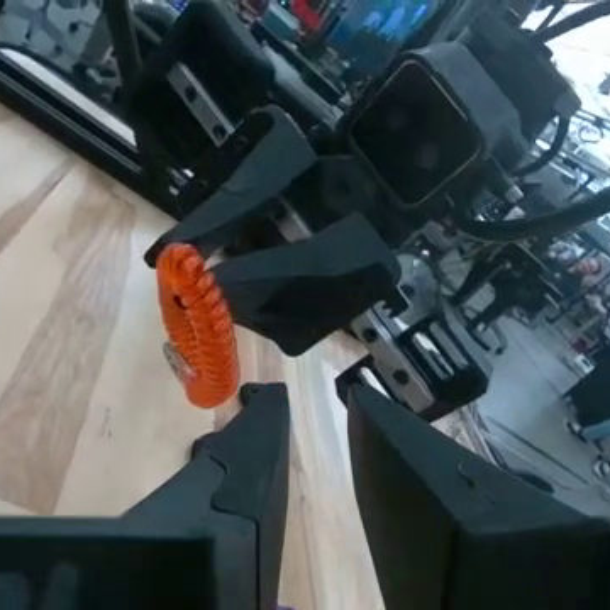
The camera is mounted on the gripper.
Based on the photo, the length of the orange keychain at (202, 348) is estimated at 4.7 cm.
